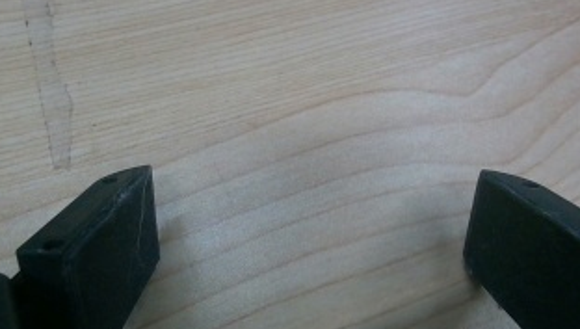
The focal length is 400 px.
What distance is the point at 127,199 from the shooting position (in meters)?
0.077

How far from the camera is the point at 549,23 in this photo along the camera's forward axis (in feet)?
0.481

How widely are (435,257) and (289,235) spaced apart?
38mm

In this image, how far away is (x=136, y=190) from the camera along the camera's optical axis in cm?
8.0

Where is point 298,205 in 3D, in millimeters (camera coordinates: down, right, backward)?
(11, 2, -110)

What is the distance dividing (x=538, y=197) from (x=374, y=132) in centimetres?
5.3

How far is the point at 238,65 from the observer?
13.2cm

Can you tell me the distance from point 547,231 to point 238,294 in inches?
2.61

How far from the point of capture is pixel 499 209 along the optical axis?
8.1 cm

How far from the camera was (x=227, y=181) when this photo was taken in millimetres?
112

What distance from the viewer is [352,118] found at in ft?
0.407

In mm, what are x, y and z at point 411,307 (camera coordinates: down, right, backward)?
(35, 30, -98)

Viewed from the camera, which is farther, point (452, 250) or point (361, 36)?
point (361, 36)

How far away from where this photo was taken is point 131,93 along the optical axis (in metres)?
0.126

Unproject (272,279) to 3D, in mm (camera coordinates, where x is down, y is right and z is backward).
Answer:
(29, -4, -100)

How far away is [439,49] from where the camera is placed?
0.139 metres

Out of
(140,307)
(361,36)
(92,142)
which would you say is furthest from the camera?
(361,36)

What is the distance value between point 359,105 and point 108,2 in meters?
0.097

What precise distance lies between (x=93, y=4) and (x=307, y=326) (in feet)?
0.431

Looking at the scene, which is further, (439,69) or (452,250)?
(439,69)

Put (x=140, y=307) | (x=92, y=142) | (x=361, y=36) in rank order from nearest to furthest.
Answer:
(x=140, y=307) → (x=92, y=142) → (x=361, y=36)

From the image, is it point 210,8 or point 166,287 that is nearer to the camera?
point 166,287
